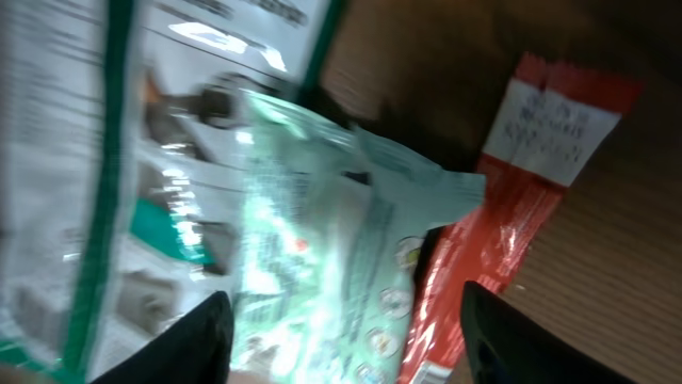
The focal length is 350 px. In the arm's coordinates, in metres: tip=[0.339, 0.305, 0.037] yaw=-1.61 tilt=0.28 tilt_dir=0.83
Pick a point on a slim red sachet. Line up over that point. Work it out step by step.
Slim red sachet: at (501, 223)
Spot straight below the gripper: (353, 274)
Gap right in the picture: about 0.048 m
Gap up in the picture: about 0.017 m
Picture right, in the arm's axes = (cos(yaw), sin(yaw)) = (cos(-1.61), sin(-1.61)) = (-0.039, -0.999)
Picture up, in the arm's axes = (-sin(yaw), cos(yaw)) = (0.999, -0.039)
Move = gap right * picture right + gap up * picture up = 0.048 * (-0.039, -0.999) + 0.017 * (0.999, -0.039) = (0.015, -0.049) m
New position = tip + move = (0.339, 0.305) + (0.015, -0.049) = (0.354, 0.256) m
Length of the move = sqrt(0.015^2 + (-0.049)^2) = 0.051 m
Lined up to begin with (within 0.02 m)? 0.051 >= 0.02, so no
